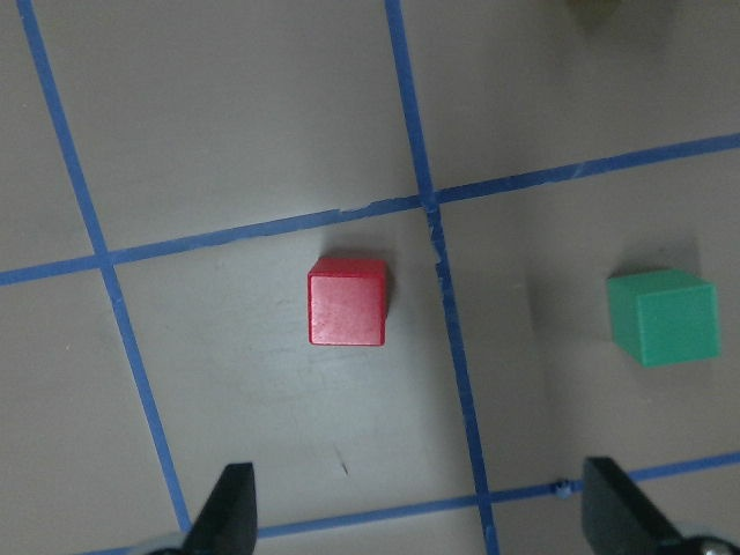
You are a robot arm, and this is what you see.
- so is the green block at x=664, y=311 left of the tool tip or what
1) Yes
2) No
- 2)
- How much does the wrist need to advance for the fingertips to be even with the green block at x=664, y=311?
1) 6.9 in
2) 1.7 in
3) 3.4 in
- 1)
